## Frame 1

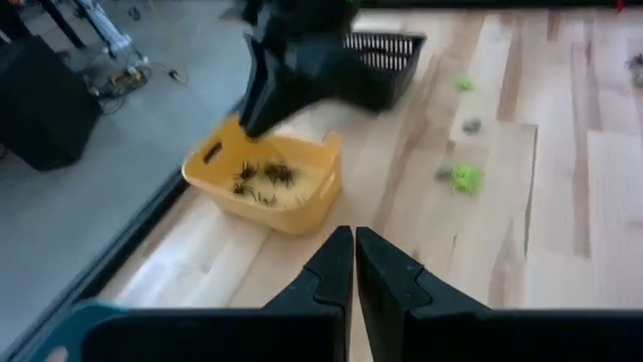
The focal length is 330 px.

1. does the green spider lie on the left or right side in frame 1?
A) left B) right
B
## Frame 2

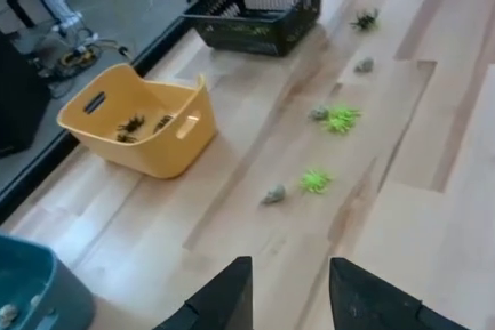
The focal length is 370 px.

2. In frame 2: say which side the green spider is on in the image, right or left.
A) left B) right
B
